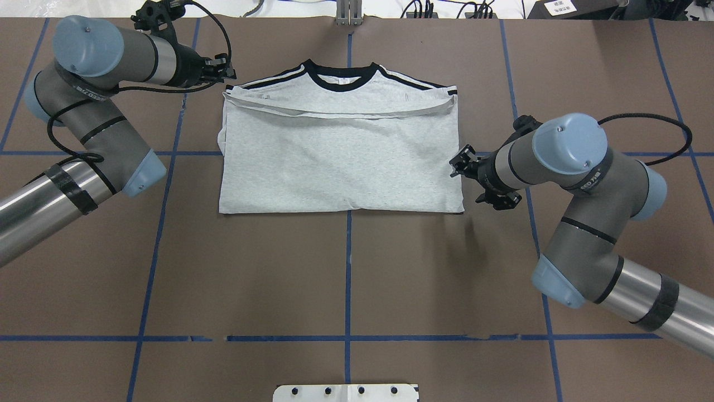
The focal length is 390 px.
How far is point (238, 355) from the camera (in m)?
0.74
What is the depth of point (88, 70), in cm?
51.6
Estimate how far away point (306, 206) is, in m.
0.84
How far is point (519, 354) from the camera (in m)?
0.75
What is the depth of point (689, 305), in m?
0.49
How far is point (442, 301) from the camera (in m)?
0.79
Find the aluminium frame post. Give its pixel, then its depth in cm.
(349, 12), 99.1 cm
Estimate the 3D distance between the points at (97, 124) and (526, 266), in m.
0.81
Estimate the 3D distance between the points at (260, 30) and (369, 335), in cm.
80.7
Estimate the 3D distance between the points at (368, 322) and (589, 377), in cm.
42.9
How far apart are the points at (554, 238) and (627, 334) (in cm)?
38.3
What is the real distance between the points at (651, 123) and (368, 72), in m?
0.69
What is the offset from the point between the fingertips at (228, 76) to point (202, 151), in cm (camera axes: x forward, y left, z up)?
7.7, 8.4, -14.8
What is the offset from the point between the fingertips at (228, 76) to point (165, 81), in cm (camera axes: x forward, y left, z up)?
-18.3, 4.2, -6.6
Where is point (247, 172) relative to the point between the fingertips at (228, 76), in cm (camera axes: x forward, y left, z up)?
4.7, -2.6, -19.9
